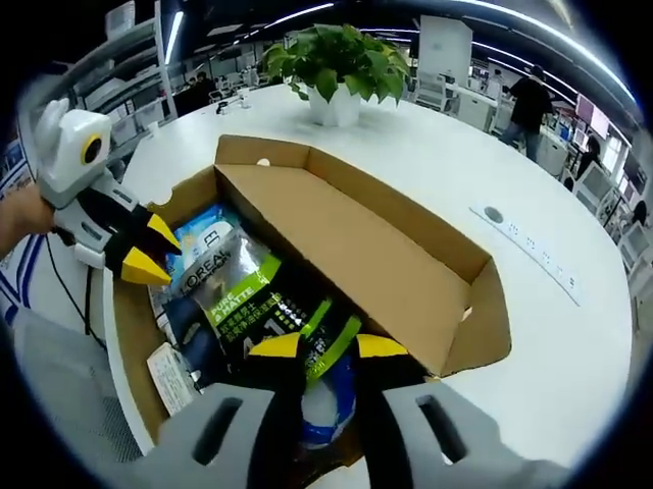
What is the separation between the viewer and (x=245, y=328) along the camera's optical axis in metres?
0.129

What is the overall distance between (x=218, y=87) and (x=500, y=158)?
6.199m

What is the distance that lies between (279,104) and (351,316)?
93.0 cm

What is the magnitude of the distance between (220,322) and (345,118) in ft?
1.818

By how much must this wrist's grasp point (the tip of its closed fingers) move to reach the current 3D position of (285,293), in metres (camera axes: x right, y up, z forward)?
(-0.040, 0.019, 0.016)

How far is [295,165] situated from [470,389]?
1.214 ft

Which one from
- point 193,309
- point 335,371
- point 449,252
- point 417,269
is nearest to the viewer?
point 335,371

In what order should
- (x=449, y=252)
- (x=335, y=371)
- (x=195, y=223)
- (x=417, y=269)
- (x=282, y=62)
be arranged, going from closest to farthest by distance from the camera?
(x=335, y=371), (x=417, y=269), (x=449, y=252), (x=195, y=223), (x=282, y=62)

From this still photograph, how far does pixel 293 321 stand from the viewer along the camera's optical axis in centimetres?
12.9

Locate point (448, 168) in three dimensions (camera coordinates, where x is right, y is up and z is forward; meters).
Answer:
(0.251, 0.150, 0.377)

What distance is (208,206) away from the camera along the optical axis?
0.247 m

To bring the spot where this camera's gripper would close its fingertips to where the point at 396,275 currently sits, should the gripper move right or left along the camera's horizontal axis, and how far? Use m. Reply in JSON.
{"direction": "right", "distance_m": 0.040}

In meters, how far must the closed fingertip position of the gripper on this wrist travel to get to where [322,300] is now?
0.023

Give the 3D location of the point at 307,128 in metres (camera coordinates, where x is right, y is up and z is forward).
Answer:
(-0.053, 0.302, 0.522)

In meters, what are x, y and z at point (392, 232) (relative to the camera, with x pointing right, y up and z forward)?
(0.072, 0.009, 0.232)

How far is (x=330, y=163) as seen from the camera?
29.8 cm

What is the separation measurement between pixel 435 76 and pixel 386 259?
132.85 inches

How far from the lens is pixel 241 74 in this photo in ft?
13.860

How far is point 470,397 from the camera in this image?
4.95 inches

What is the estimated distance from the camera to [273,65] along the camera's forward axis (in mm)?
393

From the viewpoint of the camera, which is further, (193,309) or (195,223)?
(195,223)

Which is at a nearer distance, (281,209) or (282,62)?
(281,209)

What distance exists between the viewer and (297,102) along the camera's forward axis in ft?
2.511

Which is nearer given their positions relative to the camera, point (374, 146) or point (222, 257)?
point (222, 257)

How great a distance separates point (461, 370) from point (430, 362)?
0.059 feet

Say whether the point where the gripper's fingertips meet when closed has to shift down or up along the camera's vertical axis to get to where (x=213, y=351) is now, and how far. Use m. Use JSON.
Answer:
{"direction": "down", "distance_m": 0.022}

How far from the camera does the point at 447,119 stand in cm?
64.5
